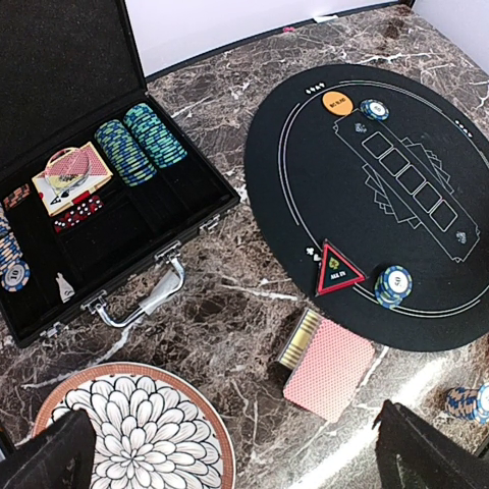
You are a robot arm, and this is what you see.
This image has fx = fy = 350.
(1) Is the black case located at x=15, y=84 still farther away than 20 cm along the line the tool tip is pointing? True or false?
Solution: true
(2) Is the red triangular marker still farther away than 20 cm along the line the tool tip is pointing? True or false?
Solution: true
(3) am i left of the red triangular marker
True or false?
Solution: true
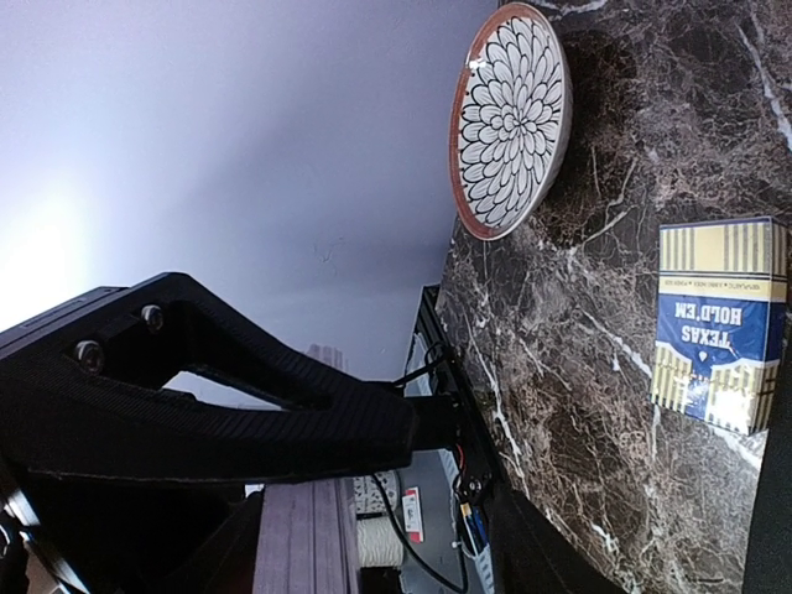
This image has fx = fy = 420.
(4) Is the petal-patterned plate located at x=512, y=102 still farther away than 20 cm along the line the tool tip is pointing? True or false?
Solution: true
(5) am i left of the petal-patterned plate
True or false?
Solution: true
